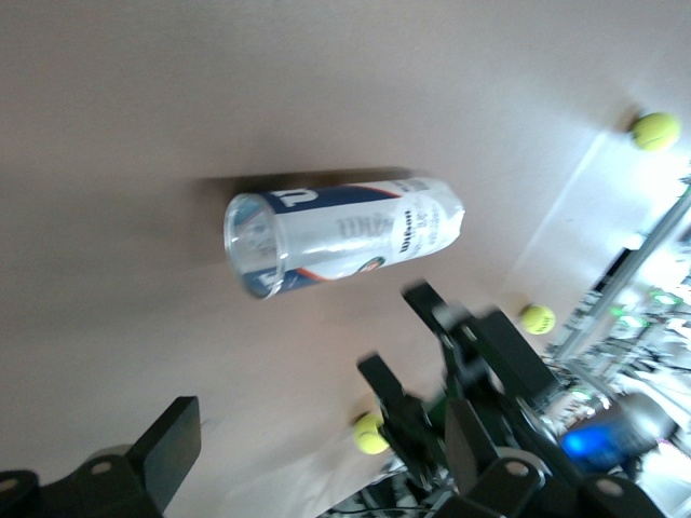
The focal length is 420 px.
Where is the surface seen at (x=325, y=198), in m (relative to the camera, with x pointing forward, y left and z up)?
(0.302, 0.017, 0.047)

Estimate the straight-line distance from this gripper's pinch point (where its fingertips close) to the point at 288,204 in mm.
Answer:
159

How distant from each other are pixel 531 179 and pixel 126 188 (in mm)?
542

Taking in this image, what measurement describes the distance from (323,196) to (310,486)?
66.3cm

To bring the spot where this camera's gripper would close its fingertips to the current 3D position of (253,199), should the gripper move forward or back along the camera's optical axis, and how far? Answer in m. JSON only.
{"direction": "forward", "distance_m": 0.116}

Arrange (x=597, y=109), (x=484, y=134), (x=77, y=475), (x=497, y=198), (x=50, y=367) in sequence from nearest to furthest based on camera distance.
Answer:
(x=77, y=475) → (x=50, y=367) → (x=484, y=134) → (x=497, y=198) → (x=597, y=109)

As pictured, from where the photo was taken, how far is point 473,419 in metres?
0.133

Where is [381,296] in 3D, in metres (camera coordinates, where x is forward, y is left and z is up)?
(0.527, -0.041, -0.041)

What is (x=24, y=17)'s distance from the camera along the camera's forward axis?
7.21 inches

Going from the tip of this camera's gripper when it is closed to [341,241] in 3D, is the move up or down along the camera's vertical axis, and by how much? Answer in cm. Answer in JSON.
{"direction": "up", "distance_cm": 7.8}

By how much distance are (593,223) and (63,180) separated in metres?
1.034

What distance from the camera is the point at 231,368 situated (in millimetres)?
421

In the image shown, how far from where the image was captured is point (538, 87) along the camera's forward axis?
18.78 inches

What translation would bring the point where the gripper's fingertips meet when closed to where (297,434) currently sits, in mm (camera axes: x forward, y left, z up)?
(441, 64, -186)

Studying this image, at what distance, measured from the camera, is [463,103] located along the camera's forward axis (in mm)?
407

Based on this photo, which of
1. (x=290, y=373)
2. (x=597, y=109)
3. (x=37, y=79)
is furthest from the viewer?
(x=597, y=109)

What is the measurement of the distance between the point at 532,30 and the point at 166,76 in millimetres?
358

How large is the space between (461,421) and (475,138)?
0.389 metres

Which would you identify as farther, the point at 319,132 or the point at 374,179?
the point at 374,179

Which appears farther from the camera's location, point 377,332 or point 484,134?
point 377,332

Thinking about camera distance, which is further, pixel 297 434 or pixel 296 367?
pixel 297 434

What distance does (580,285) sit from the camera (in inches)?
49.59

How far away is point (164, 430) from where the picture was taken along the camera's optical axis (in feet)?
0.408

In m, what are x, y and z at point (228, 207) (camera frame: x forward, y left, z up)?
(0.296, 0.085, 0.040)

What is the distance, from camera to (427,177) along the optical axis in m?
0.400

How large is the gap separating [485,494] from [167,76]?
247 millimetres

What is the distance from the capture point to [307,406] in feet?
1.879
